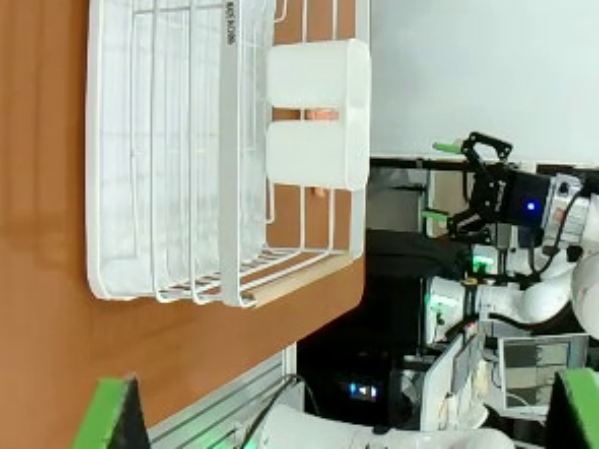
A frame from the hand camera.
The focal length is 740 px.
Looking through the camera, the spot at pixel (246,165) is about 80.2 cm away.
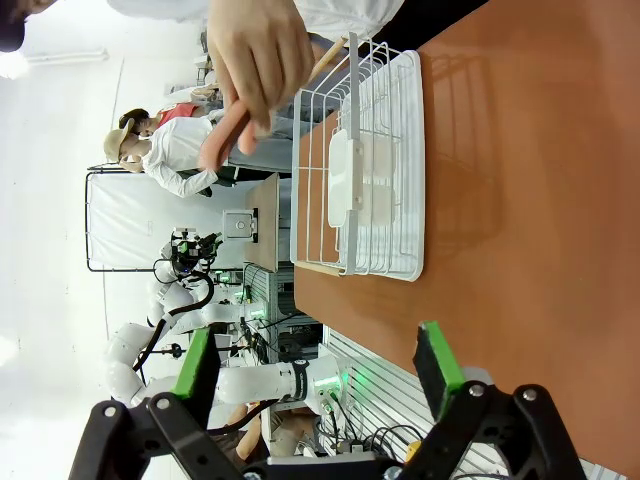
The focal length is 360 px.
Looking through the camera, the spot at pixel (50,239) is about 341.0 cm away.
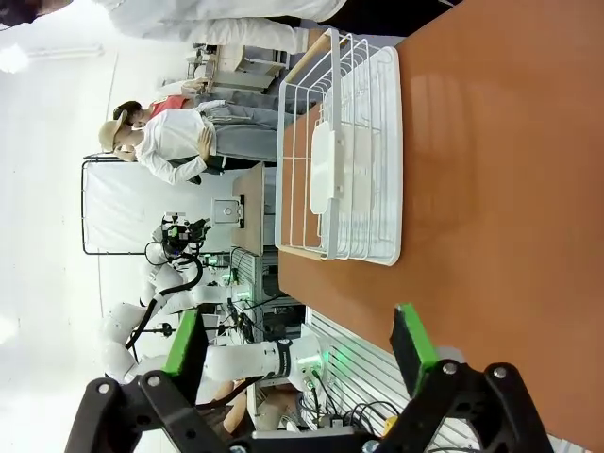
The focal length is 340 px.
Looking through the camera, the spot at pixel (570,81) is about 27.2 cm away.
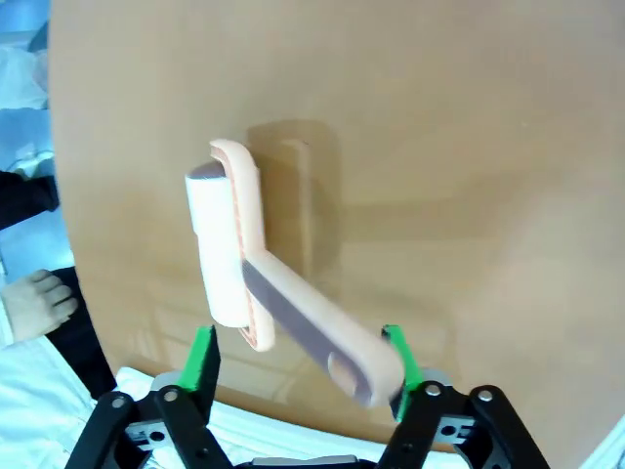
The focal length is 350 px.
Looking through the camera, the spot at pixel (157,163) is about 25.1 cm away.
